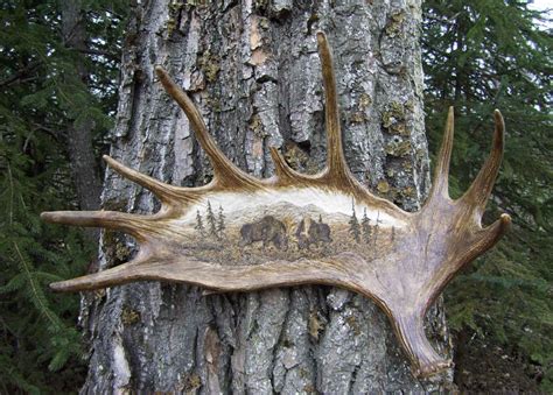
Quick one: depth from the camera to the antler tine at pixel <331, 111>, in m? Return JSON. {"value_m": 1.44}
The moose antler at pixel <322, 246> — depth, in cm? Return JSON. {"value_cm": 147}
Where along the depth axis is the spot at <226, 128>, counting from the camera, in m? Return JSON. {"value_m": 1.59}
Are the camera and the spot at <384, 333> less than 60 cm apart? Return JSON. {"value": false}
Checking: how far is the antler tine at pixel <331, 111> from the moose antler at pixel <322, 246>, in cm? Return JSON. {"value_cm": 25}
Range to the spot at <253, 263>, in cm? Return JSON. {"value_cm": 147}
